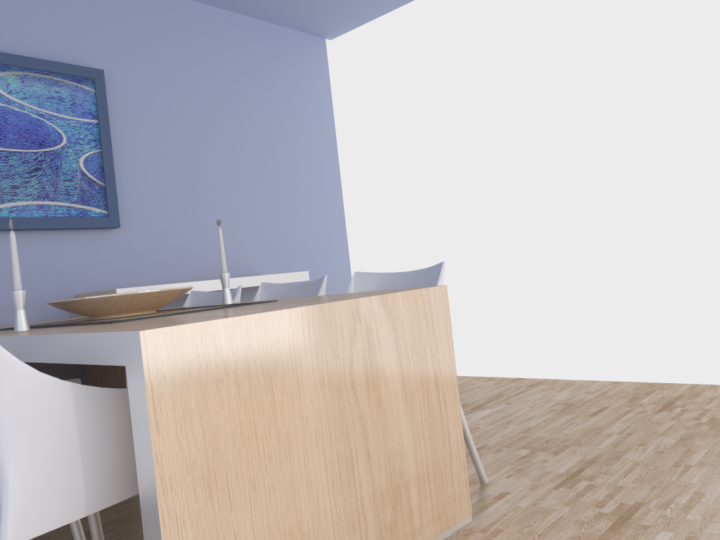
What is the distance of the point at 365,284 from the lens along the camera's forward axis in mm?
2452

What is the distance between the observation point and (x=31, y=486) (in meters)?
1.14

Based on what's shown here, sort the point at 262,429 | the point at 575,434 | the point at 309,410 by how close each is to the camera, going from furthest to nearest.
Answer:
the point at 575,434 → the point at 309,410 → the point at 262,429

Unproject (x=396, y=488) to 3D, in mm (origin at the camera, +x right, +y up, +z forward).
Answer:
(96, -576, 1645)

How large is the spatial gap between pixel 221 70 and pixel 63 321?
2.35m

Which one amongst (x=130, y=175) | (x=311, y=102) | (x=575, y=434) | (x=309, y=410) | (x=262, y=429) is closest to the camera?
(x=262, y=429)

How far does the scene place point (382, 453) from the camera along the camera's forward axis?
1619mm

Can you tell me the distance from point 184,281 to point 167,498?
2833 mm

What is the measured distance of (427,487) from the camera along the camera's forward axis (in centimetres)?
174

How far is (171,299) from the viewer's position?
7.25 feet

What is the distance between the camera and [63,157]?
10.9ft

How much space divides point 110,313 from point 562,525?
5.18 feet

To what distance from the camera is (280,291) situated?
9.31 feet

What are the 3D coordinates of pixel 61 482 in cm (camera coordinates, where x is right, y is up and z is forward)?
(-57, -40, 118)

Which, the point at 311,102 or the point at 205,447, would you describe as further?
the point at 311,102

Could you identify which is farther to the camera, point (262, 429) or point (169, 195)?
point (169, 195)

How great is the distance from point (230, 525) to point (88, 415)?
1.18 ft

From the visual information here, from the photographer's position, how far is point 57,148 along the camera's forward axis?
3314mm

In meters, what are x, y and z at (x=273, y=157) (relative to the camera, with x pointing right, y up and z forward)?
(-0.63, 0.81, 4.50)

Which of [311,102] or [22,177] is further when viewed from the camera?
[311,102]

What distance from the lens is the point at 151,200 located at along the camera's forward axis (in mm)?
3767

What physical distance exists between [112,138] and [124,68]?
444 millimetres

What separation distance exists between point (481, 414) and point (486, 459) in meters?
0.74
